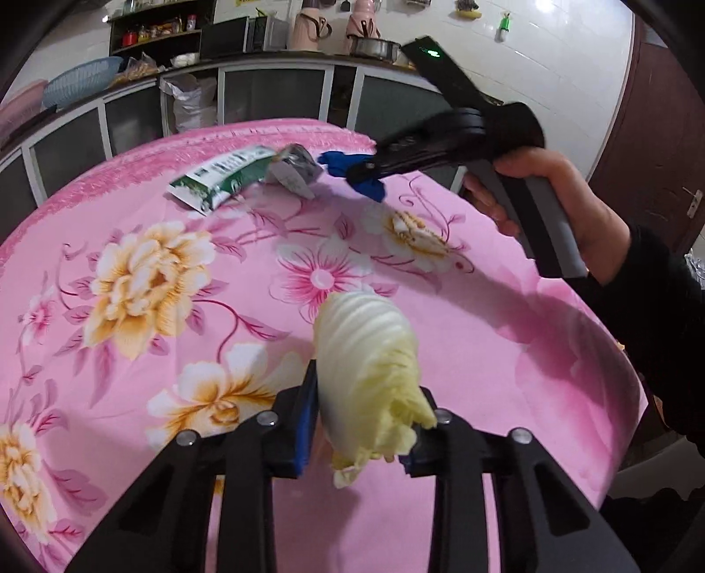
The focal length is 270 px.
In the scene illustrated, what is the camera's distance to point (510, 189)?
0.541 feet

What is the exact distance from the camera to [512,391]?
0.159 m

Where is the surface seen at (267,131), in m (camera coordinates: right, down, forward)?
(-0.167, -0.330, 0.438)

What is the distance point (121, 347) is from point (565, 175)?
0.330m

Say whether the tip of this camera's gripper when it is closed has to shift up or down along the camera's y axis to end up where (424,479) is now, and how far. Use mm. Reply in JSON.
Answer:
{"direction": "down", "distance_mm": 59}

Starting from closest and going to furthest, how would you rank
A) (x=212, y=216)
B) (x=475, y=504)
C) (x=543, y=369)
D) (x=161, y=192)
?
(x=475, y=504) → (x=543, y=369) → (x=212, y=216) → (x=161, y=192)

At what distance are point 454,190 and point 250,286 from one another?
1.331 m

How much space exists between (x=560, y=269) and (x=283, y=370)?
8.19 inches

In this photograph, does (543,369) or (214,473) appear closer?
(214,473)

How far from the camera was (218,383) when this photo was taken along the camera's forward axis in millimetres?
134

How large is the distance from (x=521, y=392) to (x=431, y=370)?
0.242 ft

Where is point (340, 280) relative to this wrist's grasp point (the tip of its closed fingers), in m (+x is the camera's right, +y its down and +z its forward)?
(-0.009, -0.049, 0.075)

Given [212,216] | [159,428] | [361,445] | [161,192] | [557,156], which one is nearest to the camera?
[361,445]

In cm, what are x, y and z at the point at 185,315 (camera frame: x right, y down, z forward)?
(-11.3, 1.1, 15.9)

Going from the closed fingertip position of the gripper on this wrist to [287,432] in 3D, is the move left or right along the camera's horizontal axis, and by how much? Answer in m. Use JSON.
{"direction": "left", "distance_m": 0.020}

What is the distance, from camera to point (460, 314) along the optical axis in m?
0.203

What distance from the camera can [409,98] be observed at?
37.02 inches

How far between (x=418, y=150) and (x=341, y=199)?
0.136 meters

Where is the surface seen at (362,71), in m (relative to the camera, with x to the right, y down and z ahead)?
(0.044, -0.992, 0.865)

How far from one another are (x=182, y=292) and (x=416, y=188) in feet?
1.024

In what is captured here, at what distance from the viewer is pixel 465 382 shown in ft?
0.532

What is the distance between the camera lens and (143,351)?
0.439 feet

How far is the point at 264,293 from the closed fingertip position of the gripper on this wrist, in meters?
0.091

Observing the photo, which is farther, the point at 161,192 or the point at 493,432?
the point at 161,192

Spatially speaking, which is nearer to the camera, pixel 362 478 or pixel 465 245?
pixel 362 478

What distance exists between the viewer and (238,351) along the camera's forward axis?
151mm

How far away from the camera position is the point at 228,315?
6.54 inches
